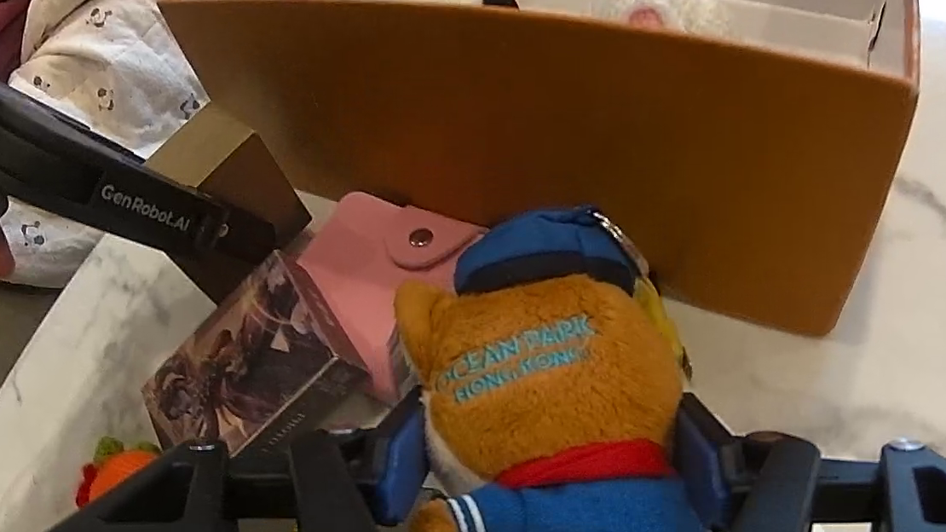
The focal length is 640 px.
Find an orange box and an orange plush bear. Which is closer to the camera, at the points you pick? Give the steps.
Orange box: at (748, 160), depth ≈ 16.4 cm
Orange plush bear: at (550, 376), depth ≈ 11.7 cm
Comparison: 11.7 < 16.4
Answer: orange plush bear
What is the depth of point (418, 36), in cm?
18.2
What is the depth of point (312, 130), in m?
0.252
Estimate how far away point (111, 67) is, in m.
0.585
